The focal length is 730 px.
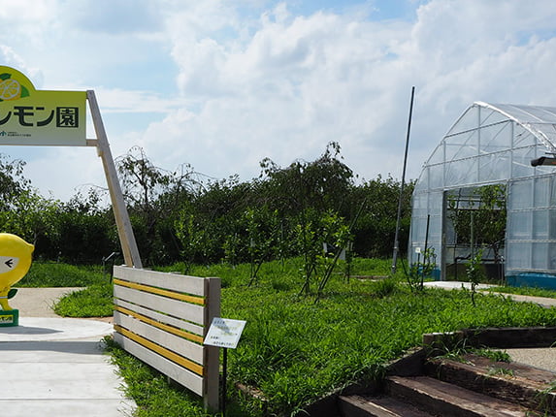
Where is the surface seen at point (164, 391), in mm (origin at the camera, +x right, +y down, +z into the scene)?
(-988, 1593, 6286)

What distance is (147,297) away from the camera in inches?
275

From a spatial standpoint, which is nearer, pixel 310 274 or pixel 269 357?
pixel 269 357

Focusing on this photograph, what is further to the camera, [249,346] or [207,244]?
[207,244]

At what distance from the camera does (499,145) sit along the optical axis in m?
18.9

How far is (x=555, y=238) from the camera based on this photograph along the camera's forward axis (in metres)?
17.0

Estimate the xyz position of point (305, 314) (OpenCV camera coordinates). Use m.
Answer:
(0.33, 1.30, 8.94)

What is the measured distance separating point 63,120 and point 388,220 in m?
19.6

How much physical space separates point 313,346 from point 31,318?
6237mm

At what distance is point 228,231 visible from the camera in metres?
21.7

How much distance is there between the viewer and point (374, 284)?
12912 mm

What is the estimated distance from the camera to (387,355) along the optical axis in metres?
6.24

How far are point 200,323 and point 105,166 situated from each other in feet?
16.6

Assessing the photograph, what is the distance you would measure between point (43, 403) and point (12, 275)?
15.6ft

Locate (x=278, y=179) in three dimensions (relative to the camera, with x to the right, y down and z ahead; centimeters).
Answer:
(-1, -104, 2656)

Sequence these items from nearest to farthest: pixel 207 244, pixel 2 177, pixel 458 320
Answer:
pixel 458 320
pixel 207 244
pixel 2 177

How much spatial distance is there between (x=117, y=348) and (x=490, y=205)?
15937mm

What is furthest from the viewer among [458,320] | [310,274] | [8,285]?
[310,274]

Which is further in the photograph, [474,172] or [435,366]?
[474,172]

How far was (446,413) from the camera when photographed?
17.4 feet

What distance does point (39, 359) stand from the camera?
7.70m

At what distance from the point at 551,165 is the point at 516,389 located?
494 inches

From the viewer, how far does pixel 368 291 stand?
12.2 m
